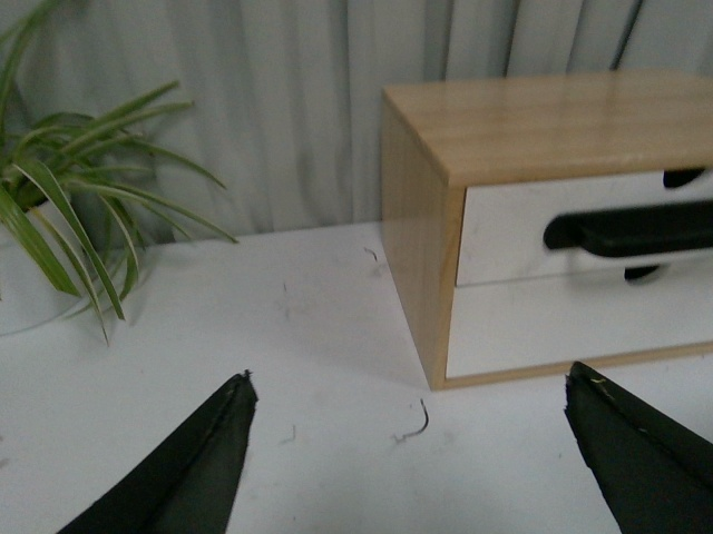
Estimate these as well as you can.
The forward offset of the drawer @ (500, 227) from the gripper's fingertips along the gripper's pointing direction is 20 cm.
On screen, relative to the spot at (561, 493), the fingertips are higher.
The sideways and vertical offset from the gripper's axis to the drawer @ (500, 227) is 9 cm to the right and 5 cm down.
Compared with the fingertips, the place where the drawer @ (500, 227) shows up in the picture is higher.
